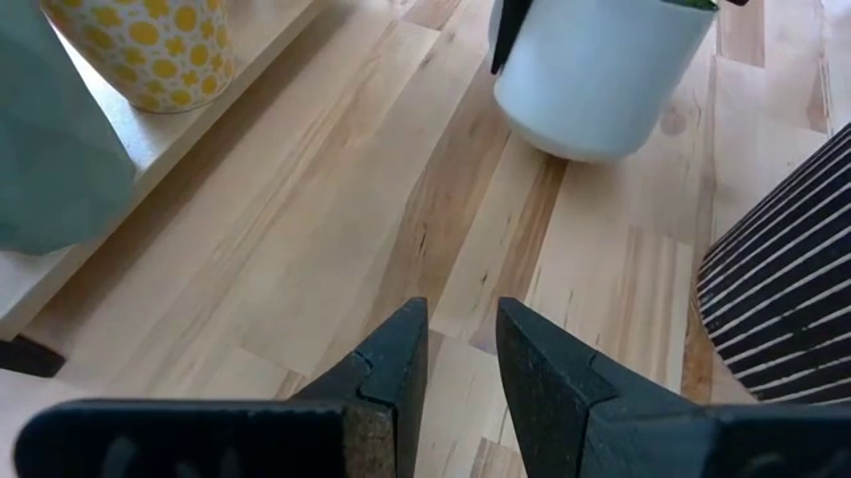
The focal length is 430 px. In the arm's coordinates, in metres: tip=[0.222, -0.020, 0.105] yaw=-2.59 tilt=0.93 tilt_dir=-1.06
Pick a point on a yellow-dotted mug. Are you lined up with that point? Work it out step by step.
Yellow-dotted mug: at (152, 41)
Spot straight below the gripper: (437, 416)
Gap right in the picture ≈ -0.138 m
Gap up in the picture ≈ 0.142 m
Picture right, in the arm's axes = (cos(yaw), sin(yaw)) = (cos(-2.59), sin(-2.59)) = (-0.852, -0.524)
Picture up, in the arm's axes = (-sin(yaw), cos(yaw)) = (0.524, -0.852)
Move = gap right × picture right + gap up × picture up = -0.138 × (-0.852, -0.524) + 0.142 × (0.524, -0.852) = (0.192, -0.049) m
Target = tip + move = (0.222, -0.020) + (0.192, -0.049) = (0.414, -0.069) m
Distance to move = √(0.192² + (-0.049)²) = 0.198 m
Lined up (within 0.02 m)? 0.198 ≥ 0.02, so no
